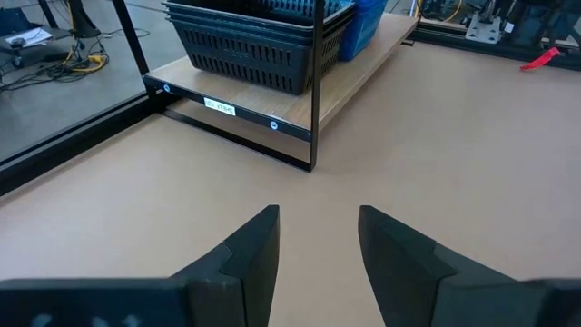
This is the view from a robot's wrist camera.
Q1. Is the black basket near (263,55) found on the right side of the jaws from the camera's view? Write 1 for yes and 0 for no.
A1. 0

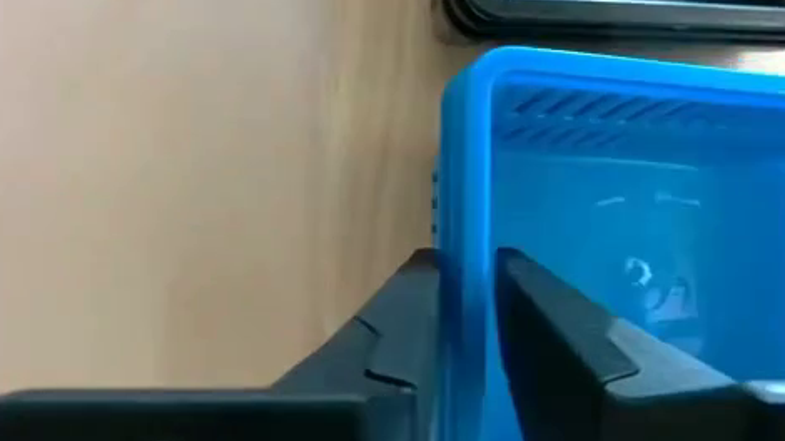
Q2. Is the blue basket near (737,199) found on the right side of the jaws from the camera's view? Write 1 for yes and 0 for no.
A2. 1

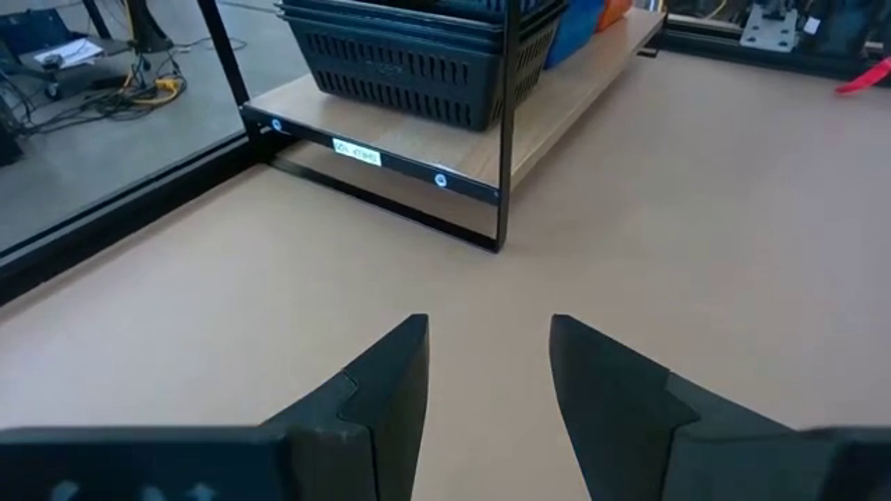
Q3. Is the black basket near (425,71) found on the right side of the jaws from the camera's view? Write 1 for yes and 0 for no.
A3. 0

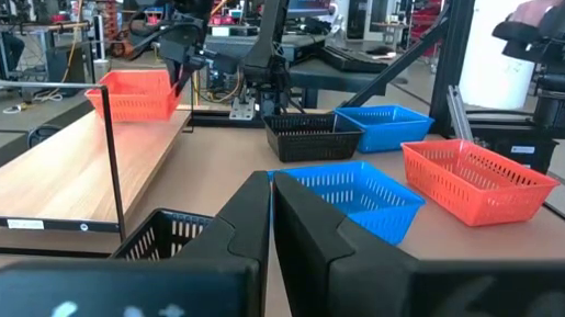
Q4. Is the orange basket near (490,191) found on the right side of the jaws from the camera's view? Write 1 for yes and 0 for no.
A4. 1

